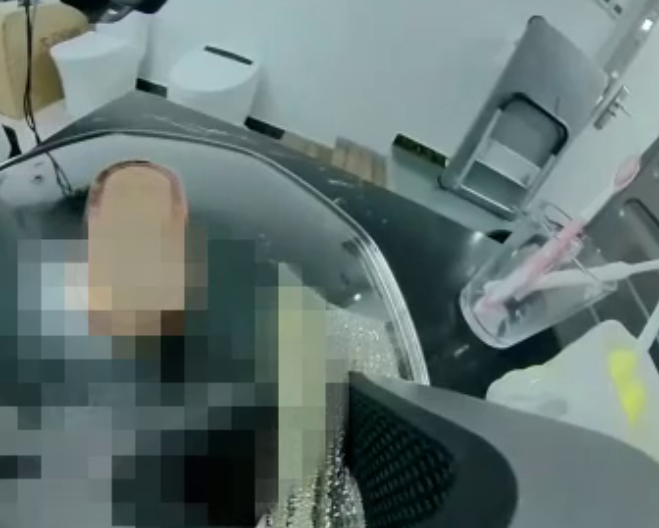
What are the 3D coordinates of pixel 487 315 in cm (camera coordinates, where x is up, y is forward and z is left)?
(-4.3, 22.3, -12.6)

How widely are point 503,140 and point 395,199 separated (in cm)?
163.5

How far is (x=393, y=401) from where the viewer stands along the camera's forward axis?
0.282 feet

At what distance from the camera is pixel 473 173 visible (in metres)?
1.642

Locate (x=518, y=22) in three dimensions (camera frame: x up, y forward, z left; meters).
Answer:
(1.309, 1.162, -1.074)

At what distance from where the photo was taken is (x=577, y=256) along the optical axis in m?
0.191

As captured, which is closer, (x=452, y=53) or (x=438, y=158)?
(x=452, y=53)

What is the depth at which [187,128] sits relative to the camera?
0.797 feet

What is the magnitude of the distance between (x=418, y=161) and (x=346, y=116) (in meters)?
0.580

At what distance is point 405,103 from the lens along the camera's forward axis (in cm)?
163.3

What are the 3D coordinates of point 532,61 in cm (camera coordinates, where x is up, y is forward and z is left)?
(104.5, 117.9, -109.9)

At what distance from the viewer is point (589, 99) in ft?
4.086

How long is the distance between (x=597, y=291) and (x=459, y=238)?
151 millimetres

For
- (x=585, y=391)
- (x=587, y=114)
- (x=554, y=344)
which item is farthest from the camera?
(x=587, y=114)

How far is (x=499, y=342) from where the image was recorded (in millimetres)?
217

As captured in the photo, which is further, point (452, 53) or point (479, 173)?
point (479, 173)

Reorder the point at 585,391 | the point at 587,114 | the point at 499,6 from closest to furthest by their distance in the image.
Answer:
the point at 585,391
the point at 499,6
the point at 587,114

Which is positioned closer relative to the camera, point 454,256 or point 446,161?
point 454,256

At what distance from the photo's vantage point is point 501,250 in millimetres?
224

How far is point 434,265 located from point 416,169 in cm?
173.7

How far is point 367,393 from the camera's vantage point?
0.096 meters

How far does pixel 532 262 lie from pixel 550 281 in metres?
0.022

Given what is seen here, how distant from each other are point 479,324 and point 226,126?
0.968 ft
